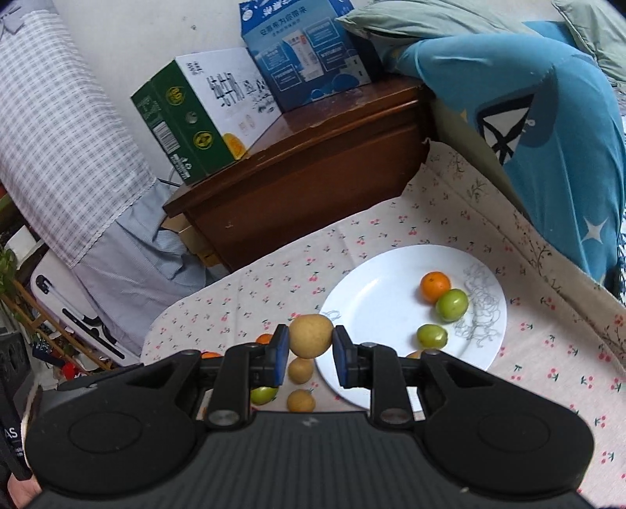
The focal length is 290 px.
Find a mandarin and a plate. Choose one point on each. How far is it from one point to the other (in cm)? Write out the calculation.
Mandarin: at (436, 286), depth: about 27.5 cm
Plate: at (375, 297), depth: about 33.3 cm
Gap across the image: about 5.4 cm
Depth gap = 33.3 - 27.5 = 5.8 cm
Straight-line distance = sqrt(gap across the image^2 + depth gap^2) = sqrt(5.4^2 + 5.8^2) = 7.9 cm
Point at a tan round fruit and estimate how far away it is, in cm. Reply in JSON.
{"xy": [311, 335], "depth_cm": 14.6}
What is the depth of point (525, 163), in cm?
17.9
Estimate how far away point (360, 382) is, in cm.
9.9
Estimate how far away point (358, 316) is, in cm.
32.5
